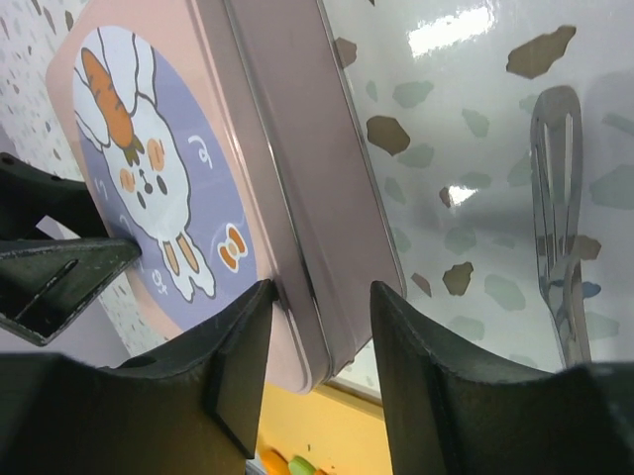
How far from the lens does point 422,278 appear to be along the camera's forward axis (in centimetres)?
18.6

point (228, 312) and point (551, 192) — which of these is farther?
point (551, 192)

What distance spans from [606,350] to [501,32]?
0.119 meters

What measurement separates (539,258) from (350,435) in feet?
0.725

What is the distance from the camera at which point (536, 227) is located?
5.51 inches

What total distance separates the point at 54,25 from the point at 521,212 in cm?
38.6

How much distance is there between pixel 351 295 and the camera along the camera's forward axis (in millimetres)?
167

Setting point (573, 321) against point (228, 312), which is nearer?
point (228, 312)

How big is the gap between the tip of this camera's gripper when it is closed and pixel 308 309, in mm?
9

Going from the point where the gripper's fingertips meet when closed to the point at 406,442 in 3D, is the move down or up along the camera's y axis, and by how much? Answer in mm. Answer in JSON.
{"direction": "down", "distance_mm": 26}

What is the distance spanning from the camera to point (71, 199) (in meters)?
0.286

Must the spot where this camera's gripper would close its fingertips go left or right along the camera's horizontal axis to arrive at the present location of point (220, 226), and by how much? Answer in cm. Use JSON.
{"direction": "left", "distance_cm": 4.1}

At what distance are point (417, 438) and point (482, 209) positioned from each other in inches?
3.95

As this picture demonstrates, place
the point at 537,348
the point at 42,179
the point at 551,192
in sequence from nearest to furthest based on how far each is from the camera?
1. the point at 551,192
2. the point at 537,348
3. the point at 42,179

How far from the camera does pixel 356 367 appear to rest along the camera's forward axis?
25.7cm

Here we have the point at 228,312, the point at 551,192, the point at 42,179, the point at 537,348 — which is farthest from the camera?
the point at 42,179

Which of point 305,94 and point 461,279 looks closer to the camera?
point 305,94

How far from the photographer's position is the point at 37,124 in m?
0.478

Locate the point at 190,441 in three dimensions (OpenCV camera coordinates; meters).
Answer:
(-0.022, 0.032, 0.063)

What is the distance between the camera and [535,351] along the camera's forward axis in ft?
0.537

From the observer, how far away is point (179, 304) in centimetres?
22.2

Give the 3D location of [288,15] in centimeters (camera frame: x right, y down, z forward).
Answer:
(-1.3, -8.5, 14.3)

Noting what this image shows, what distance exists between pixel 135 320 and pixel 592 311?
0.607 m

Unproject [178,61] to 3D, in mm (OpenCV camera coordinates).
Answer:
(-50, -63, 133)

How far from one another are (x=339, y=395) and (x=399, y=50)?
0.227 metres

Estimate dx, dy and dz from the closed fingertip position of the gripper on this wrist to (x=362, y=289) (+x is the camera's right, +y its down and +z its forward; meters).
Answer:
(0.018, 0.002, 0.022)

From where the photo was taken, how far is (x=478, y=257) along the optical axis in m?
0.161
